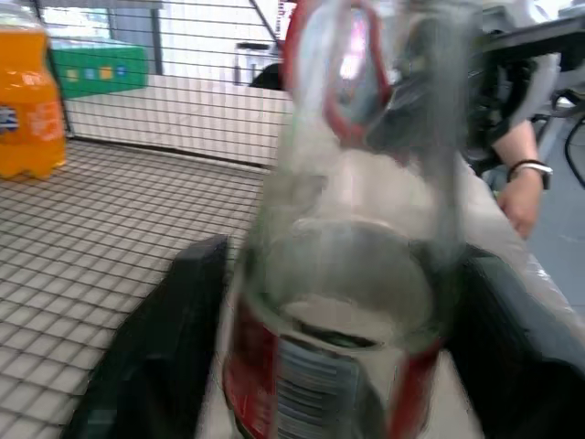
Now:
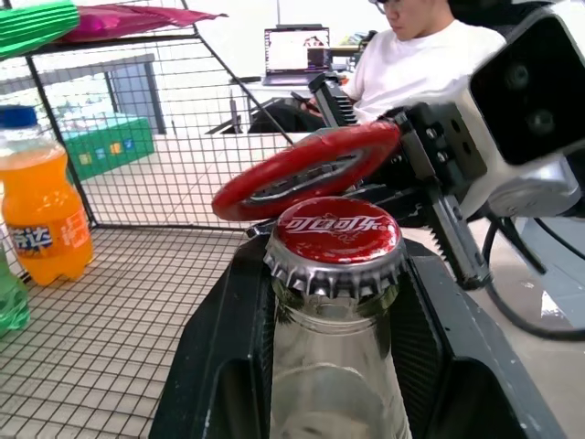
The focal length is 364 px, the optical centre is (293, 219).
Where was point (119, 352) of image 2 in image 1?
[75, 245]
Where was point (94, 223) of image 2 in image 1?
[72, 134]
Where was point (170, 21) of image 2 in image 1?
out of view
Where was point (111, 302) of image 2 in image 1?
[77, 202]
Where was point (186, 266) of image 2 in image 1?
[164, 183]
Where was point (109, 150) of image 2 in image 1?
[99, 72]
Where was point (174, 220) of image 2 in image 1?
[157, 142]
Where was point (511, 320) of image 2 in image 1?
hidden
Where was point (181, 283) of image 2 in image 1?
[156, 196]
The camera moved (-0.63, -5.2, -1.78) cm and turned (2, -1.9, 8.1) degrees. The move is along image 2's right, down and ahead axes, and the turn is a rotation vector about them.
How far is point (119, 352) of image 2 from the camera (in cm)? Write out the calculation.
Match in image 1: (75, 245)
Lens distortion: small
Without the rotation = (75, 245) rotated by (-2, 1.9, -8.1) degrees = (97, 286)
Parallax in y = 286 - 352 = -66 px
Pixels from centre = 286 - 219 = 67 px
Depth = (focal length * move down - pixels from centre * move ahead) / parallax = (364 * (-5.2) - 67 * (-1.78)) / (-66) = (-1892.8 - (-119.26)) / (-66) = -1773.54 / (-66) = 26.9 cm
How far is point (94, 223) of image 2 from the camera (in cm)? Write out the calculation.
Match in image 1: (72, 134)
Lens distortion: small
Without the rotation = (72, 134) rotated by (-2, 1.9, -8.1) degrees = (81, 179)
Parallax in y = 179 - 223 = -44 px
Pixels from centre = 179 - 219 = -40 px
Depth = (focal length * move down - pixels from centre * move ahead) / parallax = (364 * (-5.2) - (-40) * (-1.78)) / (-44) = (-1892.8 - 71.2) / (-44) = -1964 / (-44) = 44.6 cm
